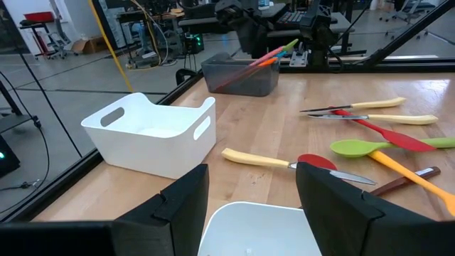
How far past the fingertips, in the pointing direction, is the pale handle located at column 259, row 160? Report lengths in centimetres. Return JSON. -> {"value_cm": 20.6}
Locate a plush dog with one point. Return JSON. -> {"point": null}
